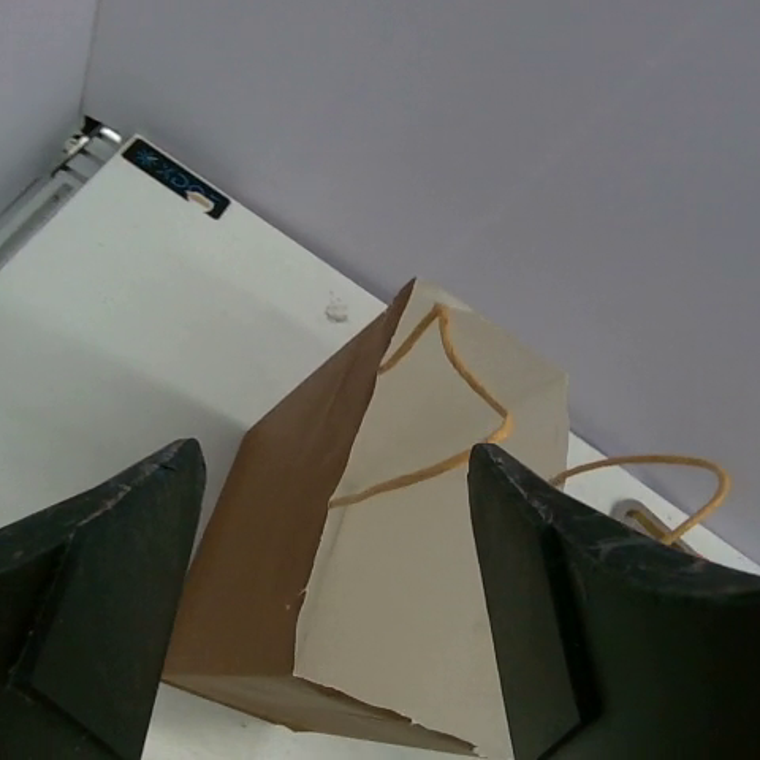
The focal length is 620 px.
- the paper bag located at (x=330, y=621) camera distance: 24.2 cm
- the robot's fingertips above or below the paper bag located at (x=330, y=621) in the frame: above
